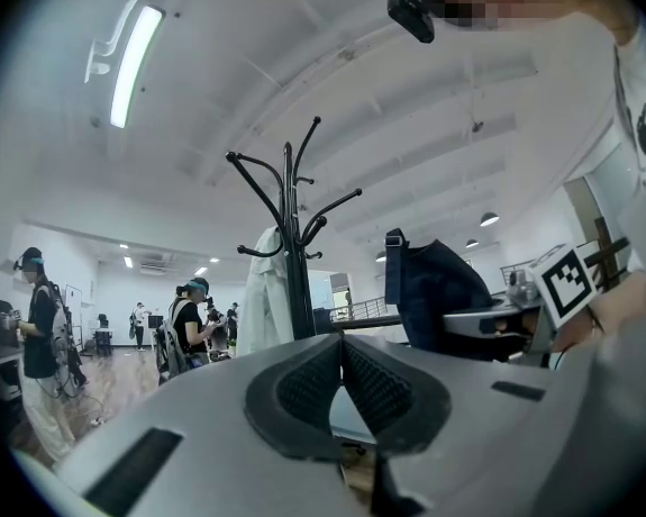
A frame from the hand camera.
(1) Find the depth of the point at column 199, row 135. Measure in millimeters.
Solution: 1769 mm.
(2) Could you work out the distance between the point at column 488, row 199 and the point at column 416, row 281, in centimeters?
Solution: 628.2 cm.
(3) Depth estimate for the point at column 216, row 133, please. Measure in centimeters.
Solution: 181.8 cm.
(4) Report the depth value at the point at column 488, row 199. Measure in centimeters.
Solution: 364.5 cm.
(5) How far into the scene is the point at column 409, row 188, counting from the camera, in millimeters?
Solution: 3600 mm.
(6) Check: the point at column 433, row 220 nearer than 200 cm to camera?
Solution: Nope.
